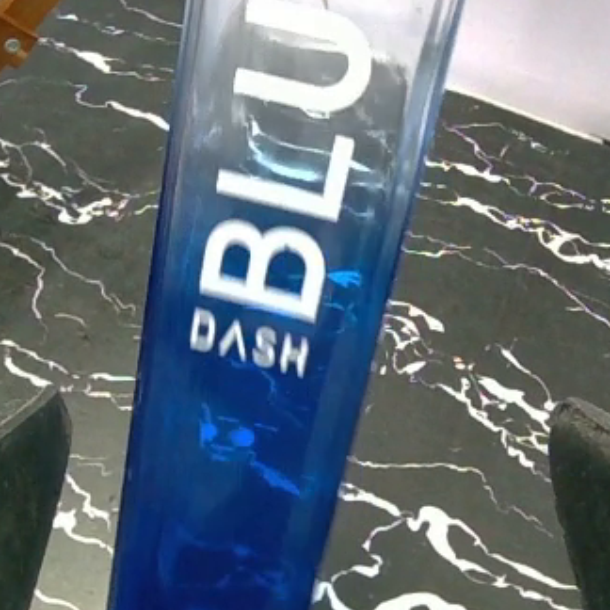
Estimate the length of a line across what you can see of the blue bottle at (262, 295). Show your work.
Physical size ≈ 5.6 cm
Edge pixels: (151, 269), (380, 324)
Size in pixels = √((380 − 151)² + (324 − 269)²) = 236 px
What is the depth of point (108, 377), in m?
0.38
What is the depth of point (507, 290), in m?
0.46
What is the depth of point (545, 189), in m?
0.53
